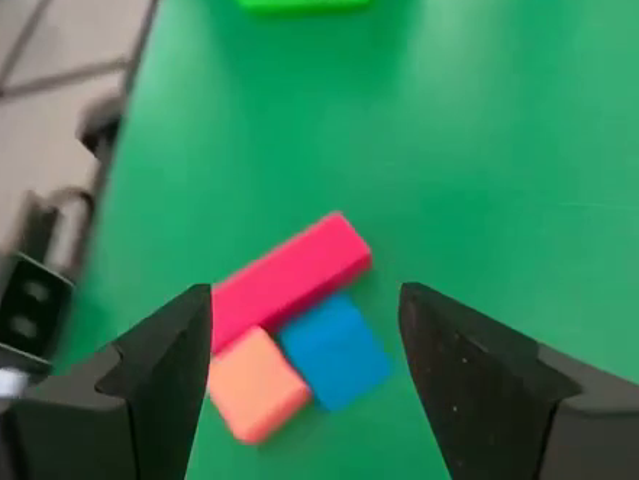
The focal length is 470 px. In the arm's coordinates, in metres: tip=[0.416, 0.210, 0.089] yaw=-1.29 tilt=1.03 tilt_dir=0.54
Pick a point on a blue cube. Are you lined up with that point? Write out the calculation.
Blue cube: pixel (333, 350)
Spot straight below the gripper: (378, 394)
Error right in the image ≈ -0.011 m
Error up in the image ≈ 0.013 m
Image right, in the arm's axes = (cos(yaw), sin(yaw)) = (cos(-1.29), sin(-1.29)) = (0.277, -0.961)
Image up, in the arm's axes = (-sin(yaw), cos(yaw)) = (0.961, 0.277)
Move = error right × image right + error up × image up = -0.011 × (0.277, -0.961) + 0.013 × (0.961, 0.277) = (0.009, 0.014) m
Goal = tip + move = (0.416, 0.210) + (0.009, 0.014) = (0.425, 0.224) m
Length of the move = √(0.009² + 0.014²) = 0.017 m
Lined up (within 0.02 m)? 0.017 < 0.02, so yes
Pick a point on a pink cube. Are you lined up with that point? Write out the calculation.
Pink cube: pixel (257, 383)
Spot straight below the gripper: (378, 394)
Error right in the image ≈ -0.040 m
Error up in the image ≈ 0.003 m
Image right, in the arm's axes = (cos(yaw), sin(yaw)) = (cos(-1.29), sin(-1.29)) = (0.277, -0.961)
Image up, in the arm's axes = (-sin(yaw), cos(yaw)) = (0.961, 0.277)
Move = error right × image right + error up × image up = -0.040 × (0.277, -0.961) + 0.003 × (0.961, 0.277) = (-0.008, 0.039) m
Goal = tip + move = (0.416, 0.210) + (-0.008, 0.039) = (0.408, 0.249) m
Length of the move = √((-0.008)² + 0.039²) = 0.040 m
Lined up (within 0.02 m)? 0.040 ≥ 0.02, so no
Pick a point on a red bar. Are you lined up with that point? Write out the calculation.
Red bar: pixel (287, 280)
Spot straight below the gripper: (378, 394)
Error right in the image ≈ -0.026 m
Error up in the image ≈ 0.042 m
Image right, in the arm's axes = (cos(yaw), sin(yaw)) = (cos(-1.29), sin(-1.29)) = (0.277, -0.961)
Image up, in the arm's axes = (-sin(yaw), cos(yaw)) = (0.961, 0.277)
Move = error right × image right + error up × image up = -0.026 × (0.277, -0.961) + 0.042 × (0.961, 0.277) = (0.033, 0.037) m
Goal = tip + move = (0.416, 0.210) + (0.033, 0.037) = (0.449, 0.247) m
Length of the move = √(0.033² + 0.037²) = 0.050 m
Lined up (within 0.02 m)? 0.050 ≥ 0.02, so no
